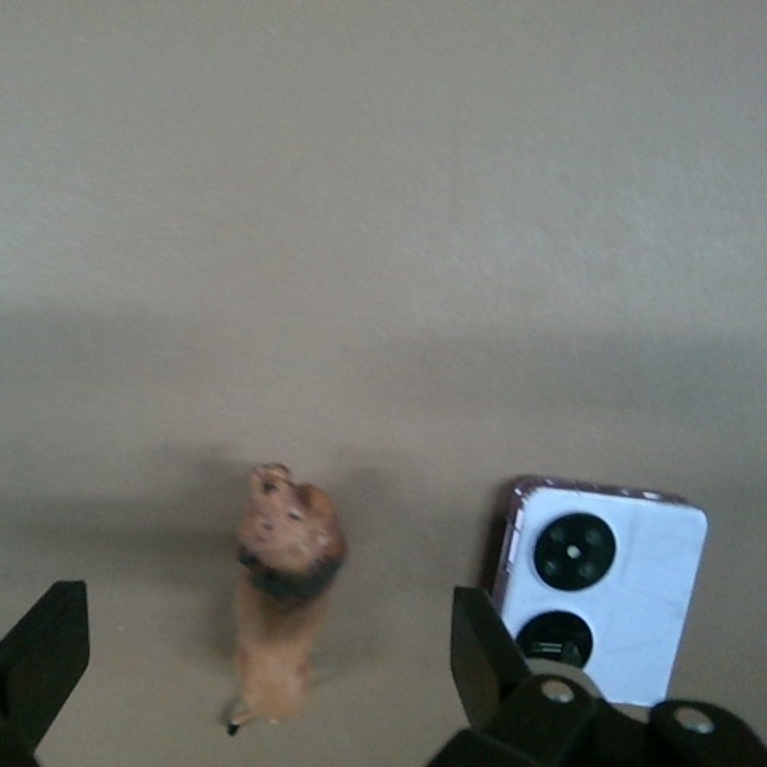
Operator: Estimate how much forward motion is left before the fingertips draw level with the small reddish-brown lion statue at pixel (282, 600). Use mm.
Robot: 20 millimetres.
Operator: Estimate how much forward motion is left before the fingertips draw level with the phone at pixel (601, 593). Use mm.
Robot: 69 millimetres.
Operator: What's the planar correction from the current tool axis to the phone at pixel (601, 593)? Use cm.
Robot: Right: 12.1 centimetres and down: 2.1 centimetres.
